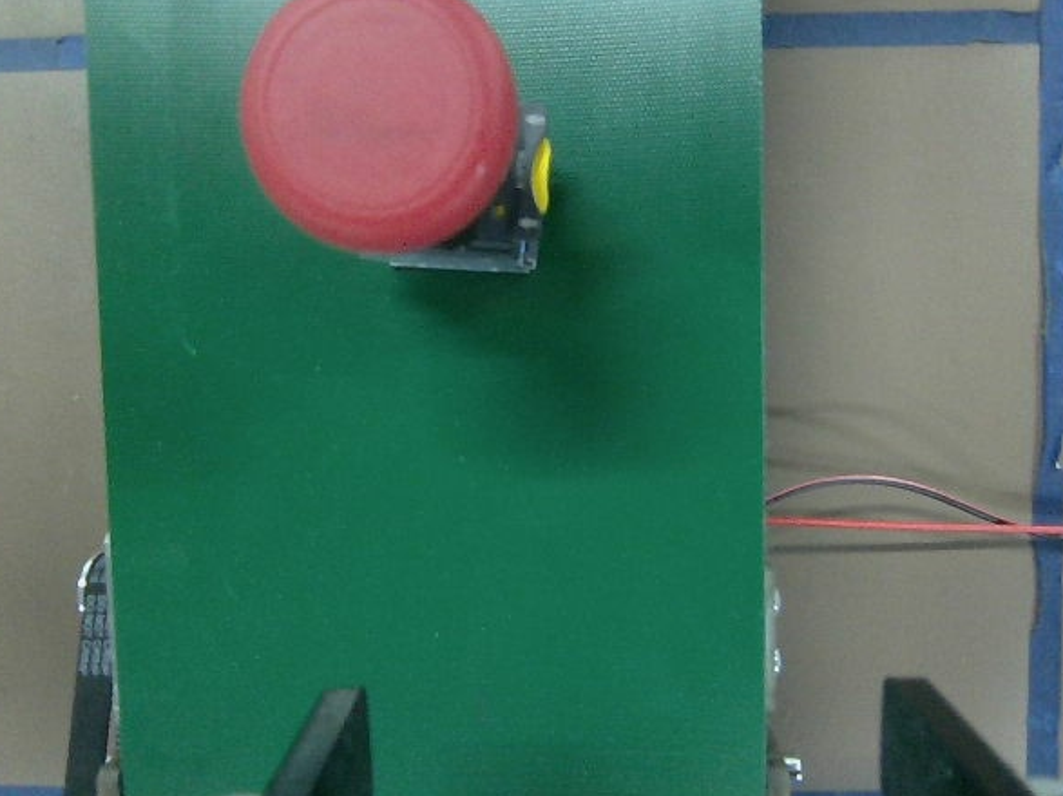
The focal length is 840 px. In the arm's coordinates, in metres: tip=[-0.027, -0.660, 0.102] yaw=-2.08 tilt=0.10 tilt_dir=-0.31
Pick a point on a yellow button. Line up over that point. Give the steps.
Yellow button: at (540, 172)
Where the gripper would land: (613, 652)
Gap right in the picture ≈ -0.013 m
Gap up in the picture ≈ 0.101 m
Picture right, in the arm's axes = (cos(yaw), sin(yaw)) = (cos(-2.08), sin(-2.08)) = (-0.487, -0.873)
Picture up, in the arm's axes = (-sin(yaw), cos(yaw)) = (0.873, -0.487)
Move = gap right * picture right + gap up * picture up = -0.013 * (-0.487, -0.873) + 0.101 * (0.873, -0.487) = (0.095, -0.038) m
Goal = tip + move = (-0.027, -0.660) + (0.095, -0.038) = (0.068, -0.698) m
Length of the move = sqrt(0.095^2 + (-0.038)^2) = 0.102 m
Lined up to begin with (within 0.02 m)? 0.102 >= 0.02, so no
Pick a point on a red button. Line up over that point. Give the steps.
Red button: at (379, 98)
Where the gripper would land: (613, 652)
Gap right in the picture ≈ -0.033 m
Gap up in the picture ≈ 0.100 m
Picture right, in the arm's axes = (cos(yaw), sin(yaw)) = (cos(-2.08), sin(-2.08)) = (-0.487, -0.873)
Picture up, in the arm's axes = (-sin(yaw), cos(yaw)) = (0.873, -0.487)
Move = gap right * picture right + gap up * picture up = -0.033 * (-0.487, -0.873) + 0.100 * (0.873, -0.487) = (0.103, -0.020) m
Goal = tip + move = (-0.027, -0.660) + (0.103, -0.020) = (0.076, -0.680) m
Length of the move = sqrt(0.103^2 + (-0.020)^2) = 0.105 m
Lined up to begin with (within 0.02 m)? 0.105 >= 0.02, so no
